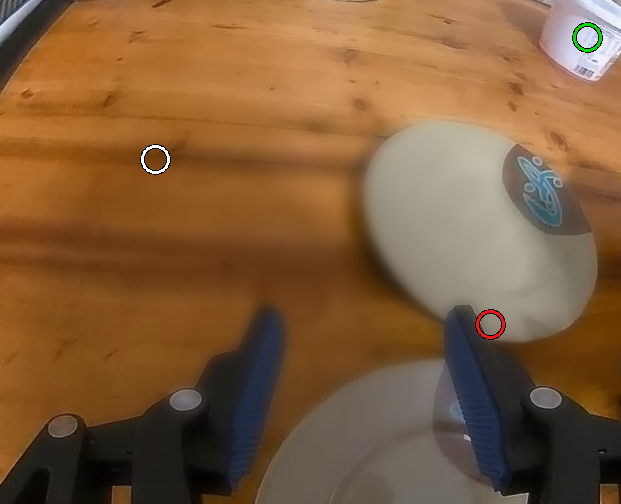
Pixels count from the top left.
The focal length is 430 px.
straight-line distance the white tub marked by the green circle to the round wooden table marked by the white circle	42.7 cm
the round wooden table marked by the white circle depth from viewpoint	23.5 cm
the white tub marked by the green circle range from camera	33.7 cm
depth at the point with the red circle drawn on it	19.1 cm
